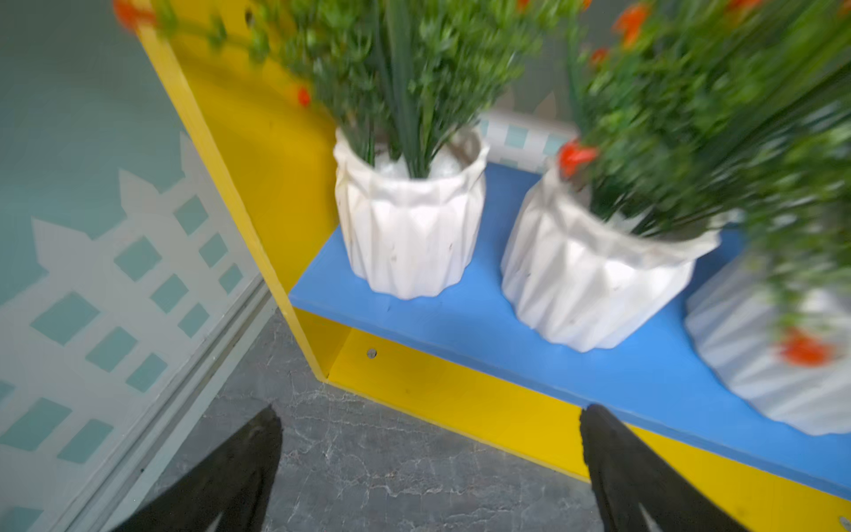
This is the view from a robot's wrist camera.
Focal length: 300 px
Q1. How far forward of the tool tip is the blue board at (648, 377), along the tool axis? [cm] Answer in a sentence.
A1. The blue board at (648, 377) lies ahead of the gripper tips, along the gripper axis, by 6.3 cm.

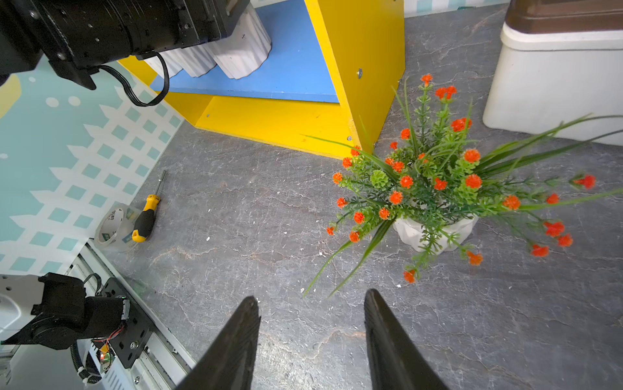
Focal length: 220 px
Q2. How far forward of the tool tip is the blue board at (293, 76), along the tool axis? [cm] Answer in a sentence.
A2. The blue board at (293, 76) lies ahead of the gripper tips, along the gripper axis, by 26.6 cm.

